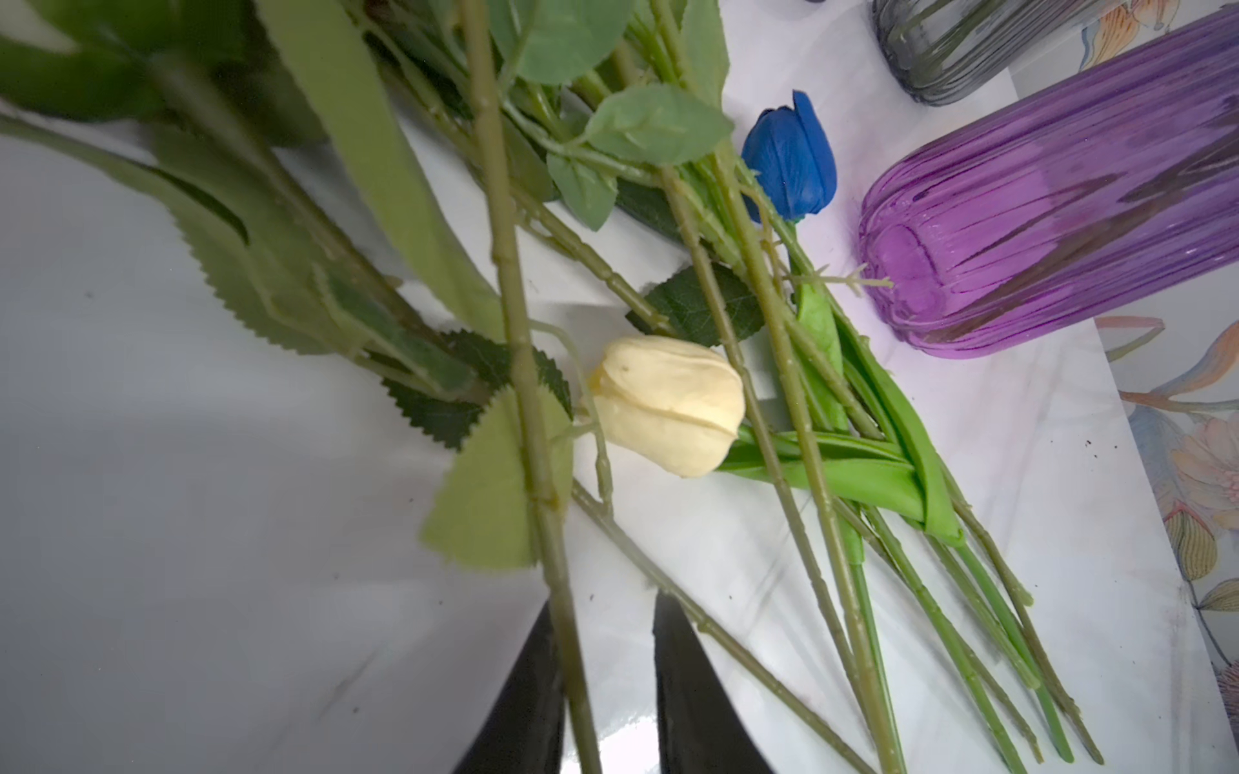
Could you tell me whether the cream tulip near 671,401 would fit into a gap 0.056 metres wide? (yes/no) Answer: yes
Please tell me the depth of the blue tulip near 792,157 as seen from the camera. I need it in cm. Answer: 16 centimetres
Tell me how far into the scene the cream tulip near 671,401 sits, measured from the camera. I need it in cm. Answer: 10 centimetres
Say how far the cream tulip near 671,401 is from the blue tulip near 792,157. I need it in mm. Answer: 110 millimetres
